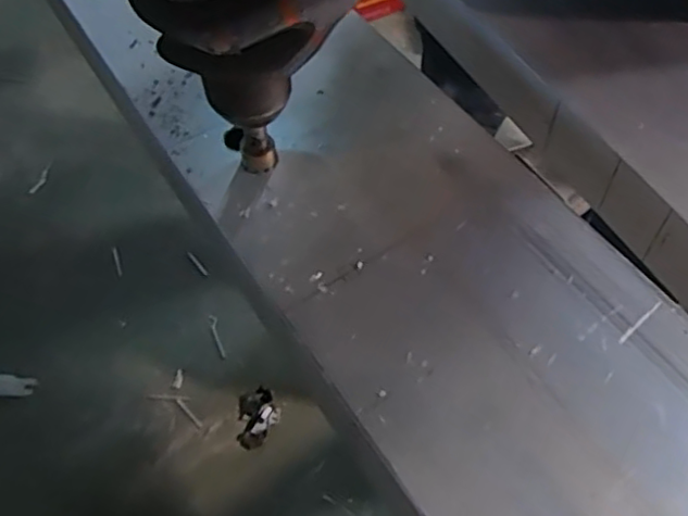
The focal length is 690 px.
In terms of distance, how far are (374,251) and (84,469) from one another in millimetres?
691

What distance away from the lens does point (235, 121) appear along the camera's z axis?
313 mm

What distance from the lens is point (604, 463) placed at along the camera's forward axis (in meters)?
0.276

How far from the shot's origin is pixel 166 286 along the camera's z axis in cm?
102.9

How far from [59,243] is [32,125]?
9.45 inches

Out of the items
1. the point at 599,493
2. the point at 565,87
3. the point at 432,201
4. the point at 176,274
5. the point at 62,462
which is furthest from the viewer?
the point at 176,274

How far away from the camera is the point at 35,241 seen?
3.529ft

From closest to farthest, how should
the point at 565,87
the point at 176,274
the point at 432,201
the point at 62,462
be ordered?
the point at 432,201 < the point at 565,87 < the point at 62,462 < the point at 176,274

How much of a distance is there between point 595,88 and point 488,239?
5.36 inches

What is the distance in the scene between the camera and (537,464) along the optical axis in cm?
27.6

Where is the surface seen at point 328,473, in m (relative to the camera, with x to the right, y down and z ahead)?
(-0.014, 0.252, 0.877)

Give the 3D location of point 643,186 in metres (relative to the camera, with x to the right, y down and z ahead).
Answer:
(0.161, -0.039, 0.354)

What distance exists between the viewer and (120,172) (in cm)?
112.8

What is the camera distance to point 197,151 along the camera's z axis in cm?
36.8

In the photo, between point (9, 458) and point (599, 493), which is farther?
point (9, 458)

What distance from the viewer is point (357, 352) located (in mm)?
303

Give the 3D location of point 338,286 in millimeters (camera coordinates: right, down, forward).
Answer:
(-1, 11, 321)

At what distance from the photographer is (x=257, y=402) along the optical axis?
92.9 cm

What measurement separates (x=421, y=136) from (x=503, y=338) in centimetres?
12.6

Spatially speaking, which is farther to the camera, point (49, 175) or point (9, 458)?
point (49, 175)

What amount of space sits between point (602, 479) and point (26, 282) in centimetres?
94.2

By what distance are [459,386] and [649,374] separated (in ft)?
0.272

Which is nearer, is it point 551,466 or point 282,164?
point 551,466
